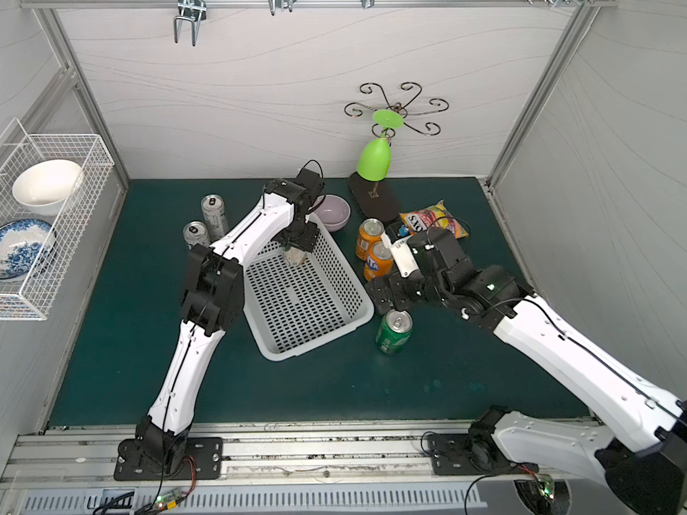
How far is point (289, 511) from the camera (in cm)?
70.3
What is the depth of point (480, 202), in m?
1.209
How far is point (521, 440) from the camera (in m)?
0.595
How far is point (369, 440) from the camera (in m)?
0.788
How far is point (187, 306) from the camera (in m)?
0.627
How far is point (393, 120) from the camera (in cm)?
93.7
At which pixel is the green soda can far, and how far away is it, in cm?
(394, 330), 81.2 cm
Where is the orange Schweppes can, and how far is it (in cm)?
(377, 264), 93.8 cm
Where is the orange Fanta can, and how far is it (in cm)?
(371, 230), 99.0 cm
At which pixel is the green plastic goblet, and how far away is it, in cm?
(372, 165), 100.6 cm
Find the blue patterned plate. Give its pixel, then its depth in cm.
(9, 250), 65.9 cm
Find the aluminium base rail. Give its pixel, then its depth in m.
(341, 453), 0.768 m
